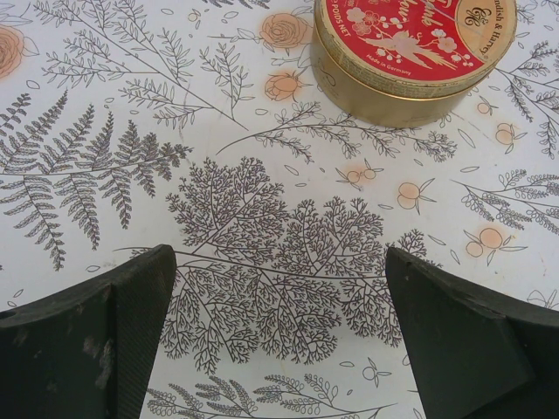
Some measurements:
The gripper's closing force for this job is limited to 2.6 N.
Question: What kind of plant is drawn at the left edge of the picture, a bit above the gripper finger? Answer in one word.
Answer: Fern

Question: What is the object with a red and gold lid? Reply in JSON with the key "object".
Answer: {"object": "tin"}

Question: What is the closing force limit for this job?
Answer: 2.6 N

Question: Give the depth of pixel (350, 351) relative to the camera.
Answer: 0.162 metres or so.

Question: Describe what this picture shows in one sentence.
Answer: A round red and gold tin sits on a white surface printed with black ferns, leafy sprigs and orange-tinted flowers and berries, with two dark gripper fingers at the bottom corners.

